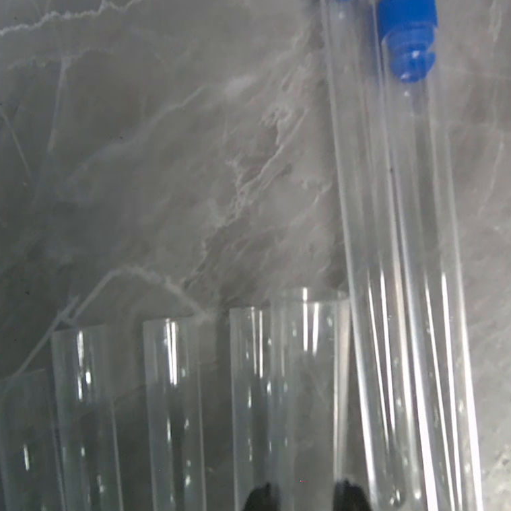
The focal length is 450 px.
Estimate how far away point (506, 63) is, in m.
0.127
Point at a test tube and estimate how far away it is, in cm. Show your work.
Location: (406, 9)
Edge pixels: (408, 313), (464, 307)
Apparent size = √((464 − 408)² + (313 − 307)²) = 56 px
Actual size ≈ 1.6 cm
Depth = focal length × actual size ÷ apparent size = 450 × 1.6 ÷ 56 = 12.9 cm
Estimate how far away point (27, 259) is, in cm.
14.7
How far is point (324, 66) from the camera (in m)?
0.134
